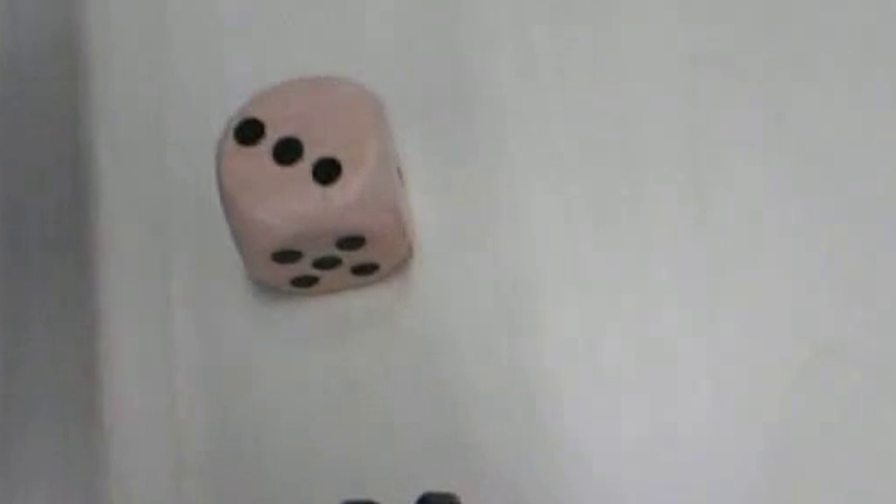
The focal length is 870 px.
Question: Is the die's width under 2 inches? Yes or no?
Answer: yes

Question: Depth reading at the die? Report lengths in inches. A rough figure will do.
Answer: 6

